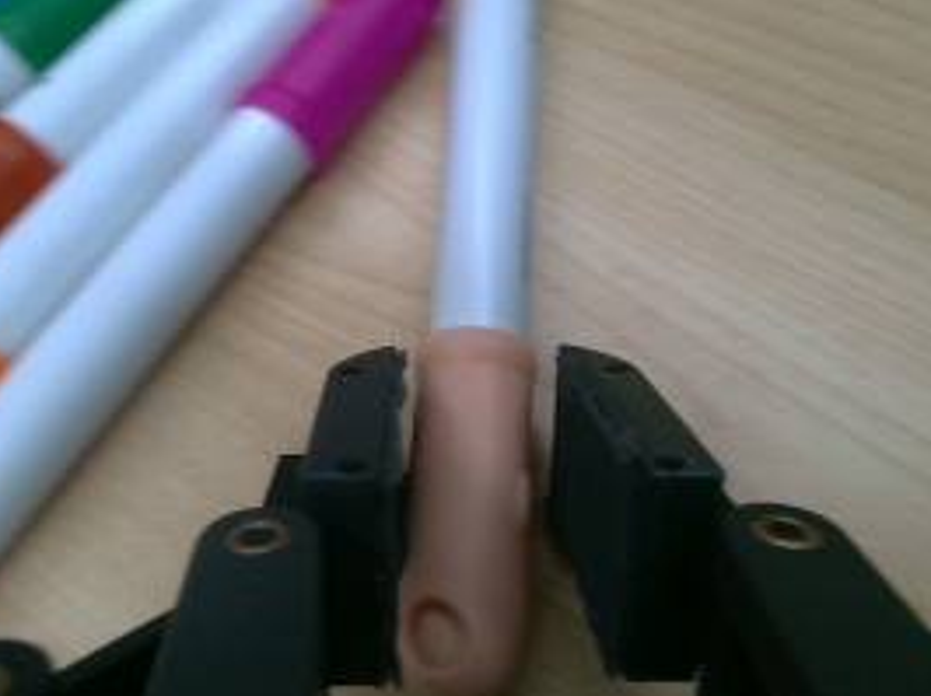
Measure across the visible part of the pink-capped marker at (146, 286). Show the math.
Actual size: about 1.5 cm
Edges: (110, 255), (187, 322)
Size in the image = sqrt((187 - 110)^2 + (322 - 255)^2) = 102 px
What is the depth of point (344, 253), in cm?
12.7
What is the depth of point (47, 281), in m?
0.113
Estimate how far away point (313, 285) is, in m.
0.125
